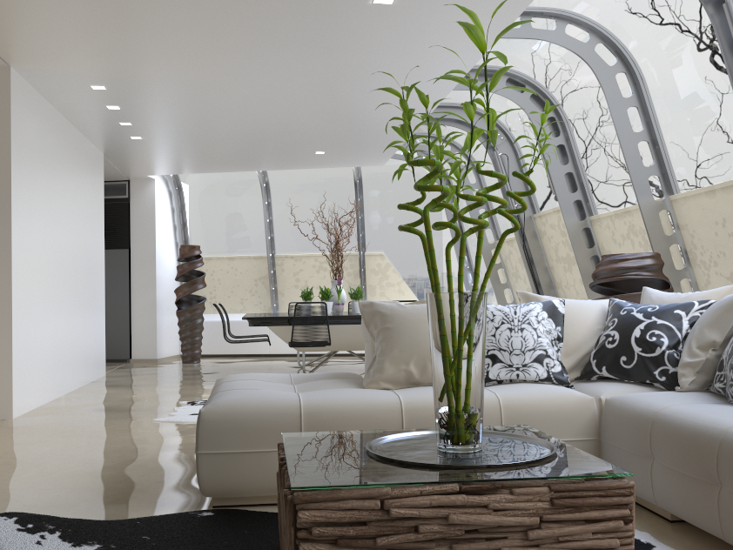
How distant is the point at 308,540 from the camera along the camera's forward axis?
2.06 metres

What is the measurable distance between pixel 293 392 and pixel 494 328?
3.57ft

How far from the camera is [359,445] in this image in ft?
8.67

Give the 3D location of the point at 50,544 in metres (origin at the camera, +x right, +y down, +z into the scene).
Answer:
(-1.20, 1.02, 2.88)

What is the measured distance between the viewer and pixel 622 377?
3847 mm

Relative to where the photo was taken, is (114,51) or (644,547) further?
(114,51)

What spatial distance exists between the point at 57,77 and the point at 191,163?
423cm

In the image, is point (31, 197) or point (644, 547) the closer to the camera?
point (644, 547)

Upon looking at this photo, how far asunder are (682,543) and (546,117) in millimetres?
1659

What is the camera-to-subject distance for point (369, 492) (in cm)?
207

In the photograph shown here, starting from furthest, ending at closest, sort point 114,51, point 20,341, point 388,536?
point 20,341 > point 114,51 > point 388,536

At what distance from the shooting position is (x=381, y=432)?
2.90 m

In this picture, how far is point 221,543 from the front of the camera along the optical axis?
2.89 m

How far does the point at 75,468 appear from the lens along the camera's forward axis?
427cm

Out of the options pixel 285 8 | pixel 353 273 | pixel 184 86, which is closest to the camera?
pixel 285 8

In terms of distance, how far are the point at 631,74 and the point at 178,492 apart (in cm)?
494

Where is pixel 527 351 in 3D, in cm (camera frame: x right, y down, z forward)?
(81, 38, 391)

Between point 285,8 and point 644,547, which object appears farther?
point 285,8

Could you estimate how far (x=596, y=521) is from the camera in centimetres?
218

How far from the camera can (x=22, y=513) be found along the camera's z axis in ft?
10.9

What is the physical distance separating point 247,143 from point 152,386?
10.5 feet

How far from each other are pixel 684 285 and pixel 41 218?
5.77 m

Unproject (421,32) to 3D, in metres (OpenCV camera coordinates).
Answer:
(0.41, -1.80, 5.77)
